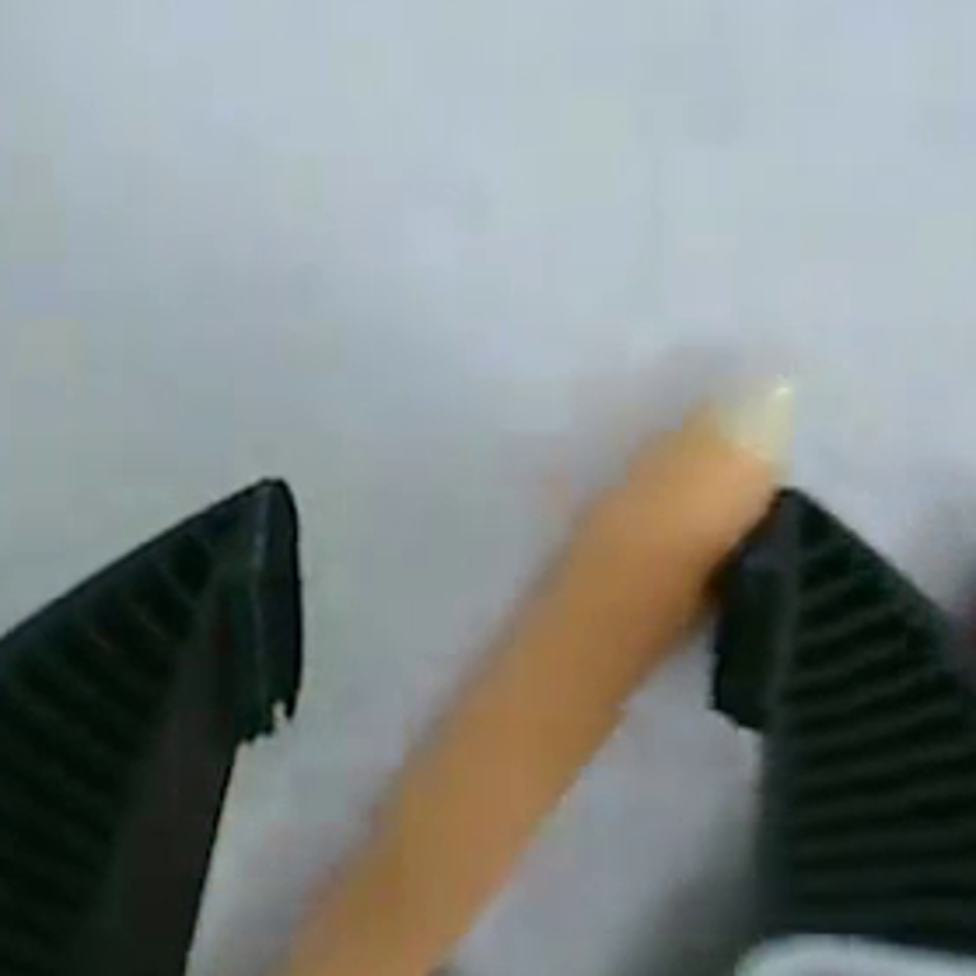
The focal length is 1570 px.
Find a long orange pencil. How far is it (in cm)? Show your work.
Position in the image: (505, 757)
Opposite edges: (424, 735), (544, 821)
Apparent size = √((544 − 424)² + (821 − 735)²) = 148 px
Real size ≈ 1.3 cm
Distance = focal length × real size ÷ apparent size = 1570 × 1.3 ÷ 148 = 13.8 cm
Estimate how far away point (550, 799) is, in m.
0.142
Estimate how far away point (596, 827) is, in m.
0.143
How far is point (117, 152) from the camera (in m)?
0.139
